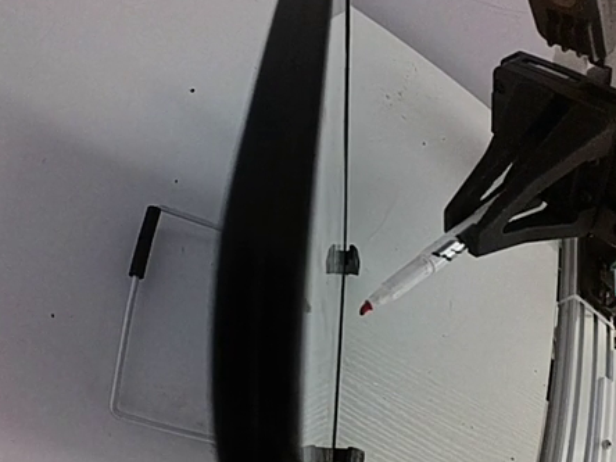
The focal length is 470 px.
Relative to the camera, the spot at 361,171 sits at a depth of 46.5 centimeters.
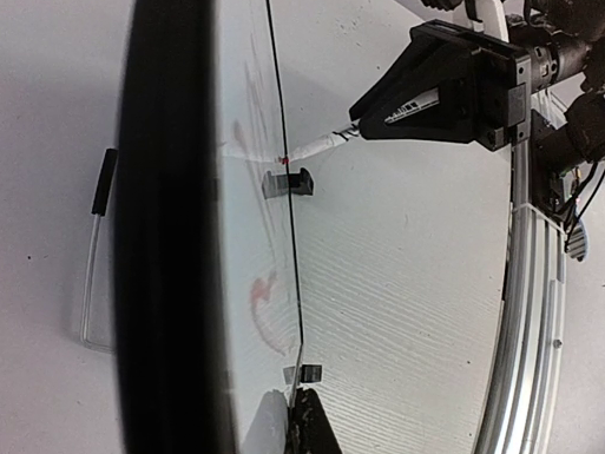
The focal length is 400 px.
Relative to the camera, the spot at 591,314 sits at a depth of 46.1 centimeters.
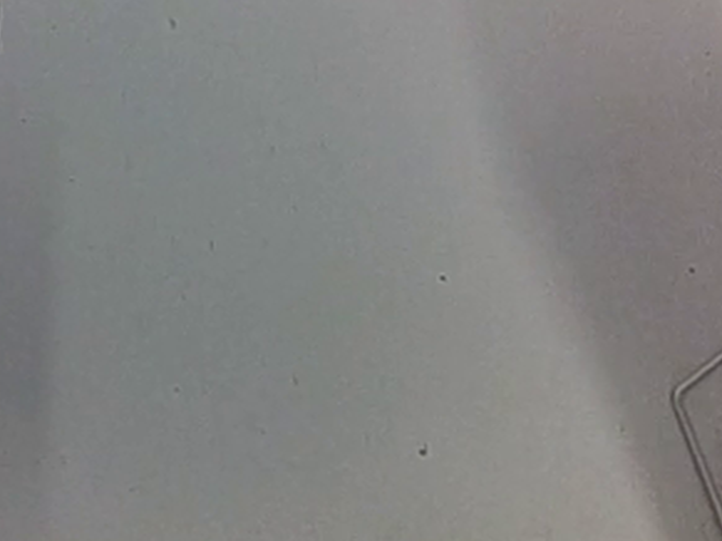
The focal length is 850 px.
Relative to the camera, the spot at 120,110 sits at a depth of 35.5 centimeters.
